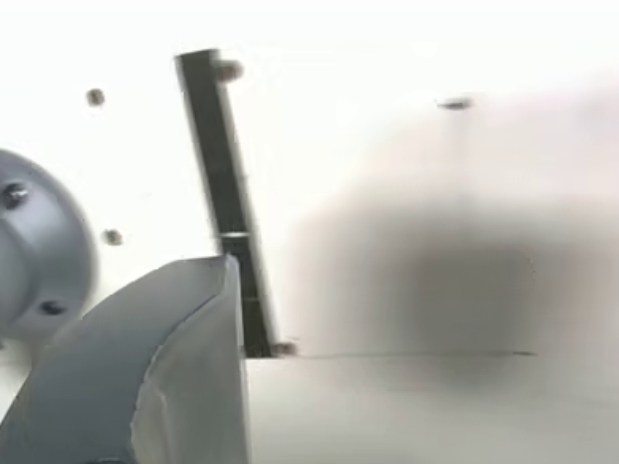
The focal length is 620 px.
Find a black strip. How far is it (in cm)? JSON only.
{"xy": [208, 106], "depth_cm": 26.4}
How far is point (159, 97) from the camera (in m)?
0.268
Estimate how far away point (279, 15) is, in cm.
24.0
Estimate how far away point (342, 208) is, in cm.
27.2
